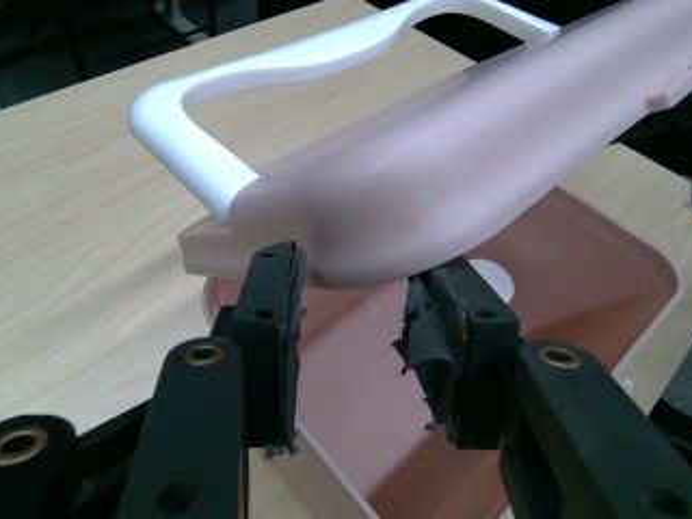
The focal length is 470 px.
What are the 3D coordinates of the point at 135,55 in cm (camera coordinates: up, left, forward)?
(74.8, 77.3, 166.2)

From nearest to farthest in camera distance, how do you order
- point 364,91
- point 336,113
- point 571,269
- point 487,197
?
point 487,197, point 571,269, point 336,113, point 364,91

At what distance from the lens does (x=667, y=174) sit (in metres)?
0.525

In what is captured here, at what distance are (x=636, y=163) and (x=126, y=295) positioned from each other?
0.534 meters

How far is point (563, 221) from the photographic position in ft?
0.980

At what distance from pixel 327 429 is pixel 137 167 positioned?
30.0cm

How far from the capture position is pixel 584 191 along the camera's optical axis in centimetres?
49.0

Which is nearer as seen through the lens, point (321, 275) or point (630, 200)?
point (321, 275)

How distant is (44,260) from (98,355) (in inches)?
4.03

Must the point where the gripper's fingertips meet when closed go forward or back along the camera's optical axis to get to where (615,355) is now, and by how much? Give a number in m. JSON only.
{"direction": "forward", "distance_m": 0.120}

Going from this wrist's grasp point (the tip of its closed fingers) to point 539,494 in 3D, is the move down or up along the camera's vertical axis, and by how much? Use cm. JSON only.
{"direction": "down", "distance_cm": 2.5}

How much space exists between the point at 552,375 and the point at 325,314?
0.293 m

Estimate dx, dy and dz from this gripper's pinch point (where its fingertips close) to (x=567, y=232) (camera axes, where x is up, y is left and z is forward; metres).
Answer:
(0.024, -0.135, 0.187)

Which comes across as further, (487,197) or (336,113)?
(336,113)

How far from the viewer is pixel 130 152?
0.444m

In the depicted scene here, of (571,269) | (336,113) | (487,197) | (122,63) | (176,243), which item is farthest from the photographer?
(122,63)

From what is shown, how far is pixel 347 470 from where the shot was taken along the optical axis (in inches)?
11.61

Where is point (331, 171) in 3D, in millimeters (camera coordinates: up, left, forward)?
(17, 3, 90)

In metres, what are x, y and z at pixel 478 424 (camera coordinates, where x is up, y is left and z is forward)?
(-0.027, -0.022, 0.079)

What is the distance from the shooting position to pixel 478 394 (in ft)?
0.256

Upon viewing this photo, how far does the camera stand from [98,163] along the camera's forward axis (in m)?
0.429

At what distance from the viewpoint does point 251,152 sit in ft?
1.533

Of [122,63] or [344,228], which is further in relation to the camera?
[122,63]

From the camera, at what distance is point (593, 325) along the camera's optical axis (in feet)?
1.015

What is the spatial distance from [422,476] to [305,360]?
0.354 ft

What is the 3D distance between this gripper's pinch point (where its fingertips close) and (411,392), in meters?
0.240

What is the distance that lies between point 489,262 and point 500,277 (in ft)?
0.048
